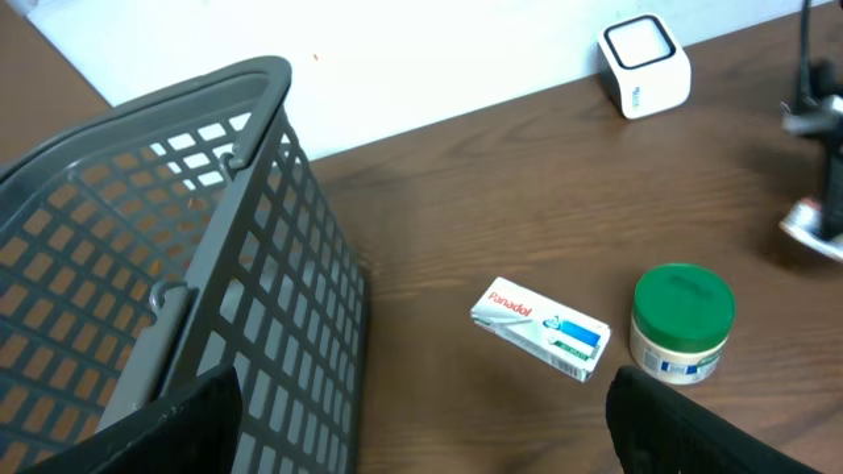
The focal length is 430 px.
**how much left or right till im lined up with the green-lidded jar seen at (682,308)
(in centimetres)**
Around 18.7 centimetres to the right.

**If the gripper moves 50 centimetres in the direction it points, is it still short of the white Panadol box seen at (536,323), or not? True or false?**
false

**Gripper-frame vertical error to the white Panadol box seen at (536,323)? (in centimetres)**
Move the gripper 17.3 centimetres down.

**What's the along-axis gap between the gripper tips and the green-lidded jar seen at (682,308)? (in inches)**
Close to 7.2 inches.

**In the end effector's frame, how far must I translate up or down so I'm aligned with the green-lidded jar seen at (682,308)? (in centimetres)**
Move 11.0 centimetres down.

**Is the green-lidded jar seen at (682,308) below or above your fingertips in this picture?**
The green-lidded jar seen at (682,308) appears above the fingertips in the picture.

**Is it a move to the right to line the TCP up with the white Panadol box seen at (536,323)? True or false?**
true

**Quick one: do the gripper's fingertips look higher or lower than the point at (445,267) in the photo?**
In the photo, the gripper's fingertips appear lower than the point at (445,267).

